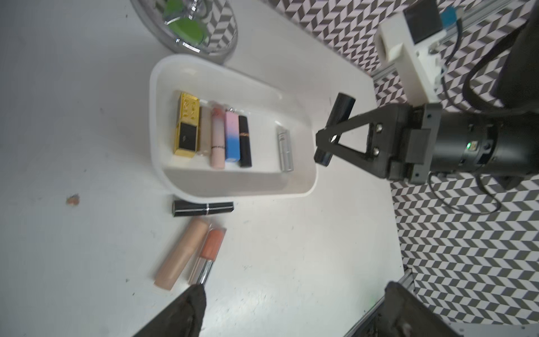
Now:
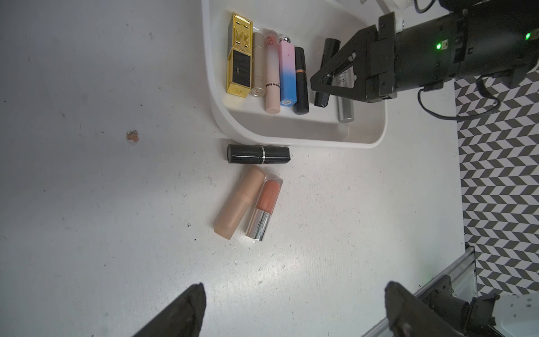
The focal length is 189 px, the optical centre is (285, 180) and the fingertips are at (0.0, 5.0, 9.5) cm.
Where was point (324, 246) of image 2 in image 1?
[269, 284]
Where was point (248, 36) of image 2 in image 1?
[195, 110]
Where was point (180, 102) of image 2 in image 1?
[125, 165]
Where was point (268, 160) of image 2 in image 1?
[212, 212]
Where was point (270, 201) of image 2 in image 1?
[213, 248]
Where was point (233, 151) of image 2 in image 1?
[177, 206]
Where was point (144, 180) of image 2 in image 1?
[82, 241]
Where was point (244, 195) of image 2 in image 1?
[187, 246]
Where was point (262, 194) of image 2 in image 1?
[205, 243]
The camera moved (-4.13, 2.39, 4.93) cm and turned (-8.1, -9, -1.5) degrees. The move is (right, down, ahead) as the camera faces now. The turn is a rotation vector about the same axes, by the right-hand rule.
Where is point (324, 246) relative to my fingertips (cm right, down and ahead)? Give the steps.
Match in image 1: (269, 284)
Lens distortion: small
With the camera's turn undone = (269, 284) rotated by (8.1, 9, 1.5) degrees = (297, 251)
Shift in x = 297 − 324 = -27 px
Pixels from centre = 297 − 285 = 12 px
Depth = (focal length × move right − pixels from centre × move ahead) / shift = (189 × (-4.13) − 12 × 4.93) / (-27) = (-780.57 − 59.16) / (-27) = -839.73 / (-27) = 31.1 cm
Right of the camera ≈ 6.3 cm
Down from the camera ≈ 10.0 cm
From the fingertips = (right, down, depth) − fingertips = (6.3, 10.0, 31.1) − (0.0, 5.0, 9.5) = (6.3, 5.0, 21.6) cm
Would the fingertips close on that exact spot? no
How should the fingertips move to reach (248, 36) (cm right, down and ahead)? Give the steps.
Match in image 1: (195, 110)
Lens distortion: small, but non-square pixels can throw off triangulation
Depth by eye ≈ 22.8 cm
Right of the camera ≈ -4.5 cm
Down from the camera ≈ -16.4 cm
From the fingertips = (right, down, depth) − fingertips = (-4.5, -16.4, 22.8) − (0.0, 5.0, 9.5) = (-4.5, -21.4, 13.3) cm
Would the fingertips close on that exact spot? no
